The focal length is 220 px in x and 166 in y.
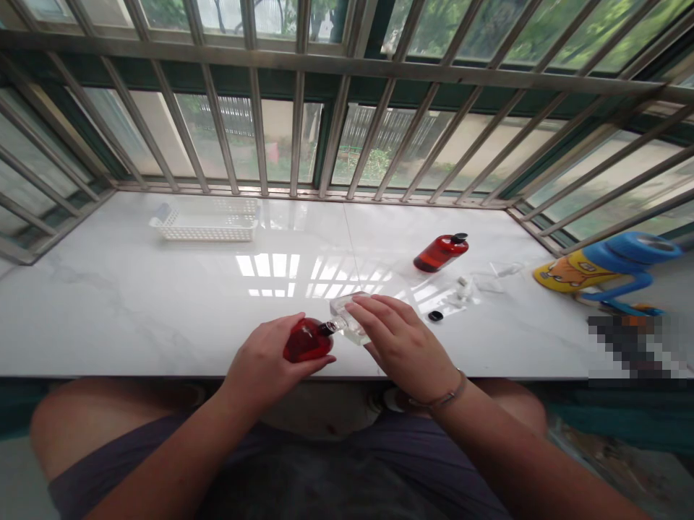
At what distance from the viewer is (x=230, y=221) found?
664 millimetres

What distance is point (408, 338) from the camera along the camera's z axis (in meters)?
0.278

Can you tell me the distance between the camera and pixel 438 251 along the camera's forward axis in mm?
596

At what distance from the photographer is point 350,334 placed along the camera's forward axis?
33.6 cm

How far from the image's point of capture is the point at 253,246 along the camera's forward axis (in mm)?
582

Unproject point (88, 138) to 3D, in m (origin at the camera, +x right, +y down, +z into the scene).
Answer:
(-0.721, -0.453, 0.489)

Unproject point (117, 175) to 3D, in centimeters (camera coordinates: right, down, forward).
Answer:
(-76.1, -37.6, 60.2)

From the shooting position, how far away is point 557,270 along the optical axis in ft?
2.178

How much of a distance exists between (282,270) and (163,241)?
2.492 ft

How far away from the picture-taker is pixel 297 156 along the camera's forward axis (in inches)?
24.09

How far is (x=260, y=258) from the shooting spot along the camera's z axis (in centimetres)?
110.8

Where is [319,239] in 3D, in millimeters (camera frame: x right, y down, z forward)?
(-85, -78, 647)

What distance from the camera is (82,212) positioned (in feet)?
1.639

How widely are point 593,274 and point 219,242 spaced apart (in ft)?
2.937

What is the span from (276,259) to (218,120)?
2.606 feet
